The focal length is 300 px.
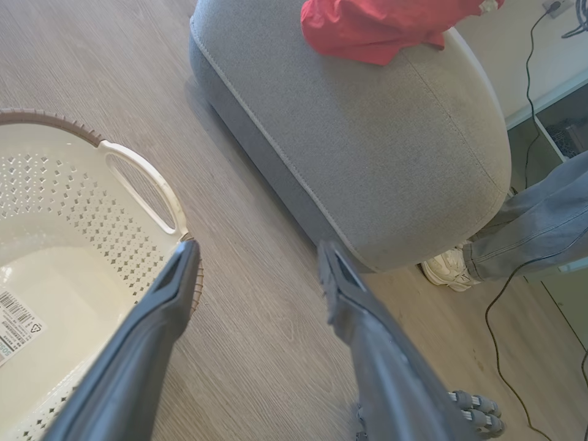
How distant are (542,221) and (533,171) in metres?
0.854

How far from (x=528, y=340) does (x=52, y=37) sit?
175.5 cm

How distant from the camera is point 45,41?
1.401 ft

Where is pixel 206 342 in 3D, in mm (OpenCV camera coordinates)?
(-121, 167, 407)

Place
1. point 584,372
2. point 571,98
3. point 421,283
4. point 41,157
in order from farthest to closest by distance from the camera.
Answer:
1. point 584,372
2. point 571,98
3. point 421,283
4. point 41,157

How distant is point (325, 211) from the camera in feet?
1.681

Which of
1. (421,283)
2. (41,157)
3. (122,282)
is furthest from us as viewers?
(421,283)

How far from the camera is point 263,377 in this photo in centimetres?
43.9

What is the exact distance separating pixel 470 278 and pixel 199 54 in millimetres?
914

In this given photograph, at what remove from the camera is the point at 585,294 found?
172.9cm

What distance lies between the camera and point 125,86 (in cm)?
49.6

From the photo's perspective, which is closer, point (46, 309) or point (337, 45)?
point (46, 309)

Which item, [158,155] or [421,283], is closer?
[158,155]

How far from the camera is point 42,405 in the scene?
0.262m

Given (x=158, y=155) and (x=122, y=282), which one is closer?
(x=122, y=282)

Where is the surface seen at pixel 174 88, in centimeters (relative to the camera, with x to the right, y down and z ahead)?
(-23.9, -26.4, 57.0)

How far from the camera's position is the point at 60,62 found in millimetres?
430

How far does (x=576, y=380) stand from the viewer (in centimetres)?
149.5

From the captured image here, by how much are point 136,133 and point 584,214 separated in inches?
38.31

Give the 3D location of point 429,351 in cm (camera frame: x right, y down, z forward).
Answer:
(32.6, 31.7, 75.6)

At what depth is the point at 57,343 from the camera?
29.1 cm

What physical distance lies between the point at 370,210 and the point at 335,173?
3.04 inches

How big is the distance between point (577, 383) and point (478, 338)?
3.421ft
